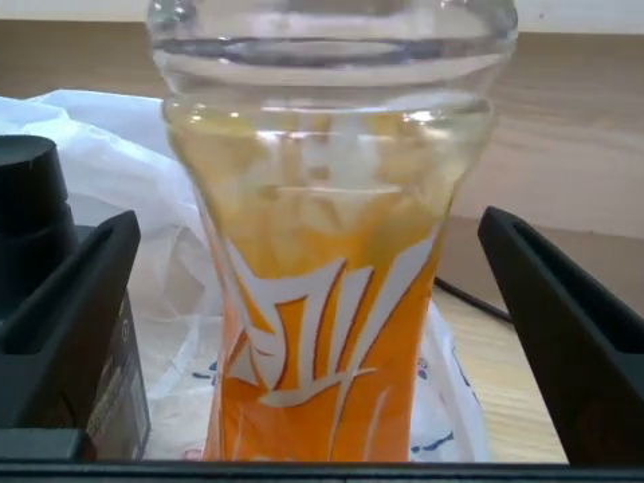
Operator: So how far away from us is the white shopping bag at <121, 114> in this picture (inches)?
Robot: Approximately 8.6 in.
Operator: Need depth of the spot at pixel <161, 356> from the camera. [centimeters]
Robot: I'd estimate 23.5 cm.
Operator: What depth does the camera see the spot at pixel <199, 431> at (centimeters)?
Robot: 19.8 cm from the camera.
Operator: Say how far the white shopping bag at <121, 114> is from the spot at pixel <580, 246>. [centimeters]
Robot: Straight line: 38.0 cm.
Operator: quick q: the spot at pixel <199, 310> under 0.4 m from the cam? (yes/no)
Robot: Yes.
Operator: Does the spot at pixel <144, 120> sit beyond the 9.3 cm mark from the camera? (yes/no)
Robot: Yes.
